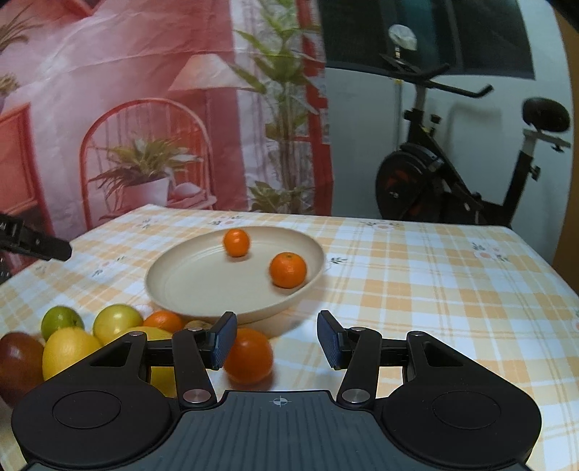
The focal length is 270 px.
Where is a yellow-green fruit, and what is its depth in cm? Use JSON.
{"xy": [67, 345], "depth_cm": 13.2}
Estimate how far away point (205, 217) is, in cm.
52.3
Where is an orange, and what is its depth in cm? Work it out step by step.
Location: (288, 269)
Edges: (269, 270), (306, 270)
Size in pixels = 306 - 269 = 37 px
Actual size ≈ 3.6 cm
Depth = focal length × actual size / size in pixels = 270 × 3.6 / 37 = 26.3 cm
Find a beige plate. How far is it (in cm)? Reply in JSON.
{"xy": [194, 280], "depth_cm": 29.4}
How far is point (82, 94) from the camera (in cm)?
49.7
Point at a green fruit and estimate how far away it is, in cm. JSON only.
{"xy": [59, 316], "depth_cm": 17.9}
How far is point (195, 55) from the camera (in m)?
0.63
